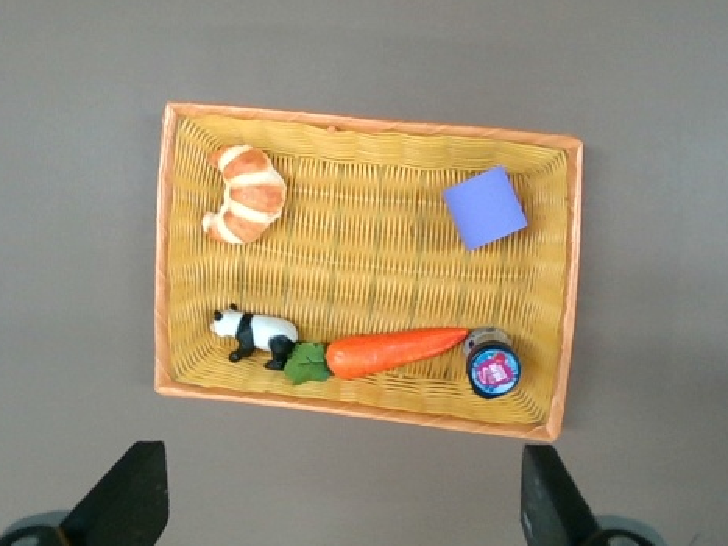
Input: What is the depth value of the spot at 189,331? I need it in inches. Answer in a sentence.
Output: The distance from the camera to the spot at 189,331 is 24.6 in.
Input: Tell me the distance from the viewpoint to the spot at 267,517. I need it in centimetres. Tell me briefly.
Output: The depth of the spot at 267,517 is 66.4 cm.
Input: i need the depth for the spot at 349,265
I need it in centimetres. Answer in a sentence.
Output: The z-distance from the camera to the spot at 349,265 is 62.5 cm.
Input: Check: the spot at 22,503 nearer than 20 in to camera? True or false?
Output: False
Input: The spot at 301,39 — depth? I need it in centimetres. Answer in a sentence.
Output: The spot at 301,39 lies at roughly 61.3 cm from the camera.
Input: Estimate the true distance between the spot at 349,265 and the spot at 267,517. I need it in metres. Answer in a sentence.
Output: A straight line from the spot at 349,265 to the spot at 267,517 would be 0.288 m long.
